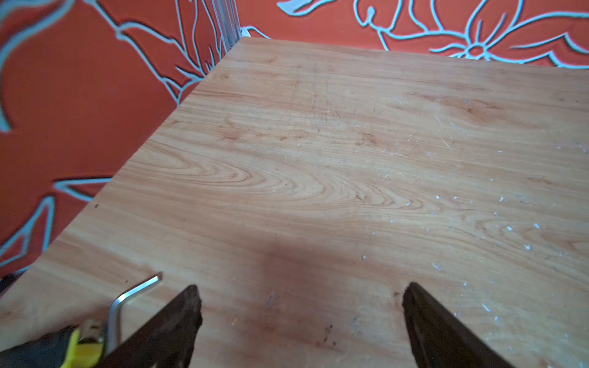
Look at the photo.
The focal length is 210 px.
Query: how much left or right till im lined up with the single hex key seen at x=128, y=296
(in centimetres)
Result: About 14.0 centimetres to the left.
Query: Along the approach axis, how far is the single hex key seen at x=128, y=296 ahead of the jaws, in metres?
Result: Close to 0.051 metres.
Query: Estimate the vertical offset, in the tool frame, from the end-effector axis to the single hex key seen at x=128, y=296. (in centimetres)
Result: It's 7.1 centimetres down in the gripper's frame.
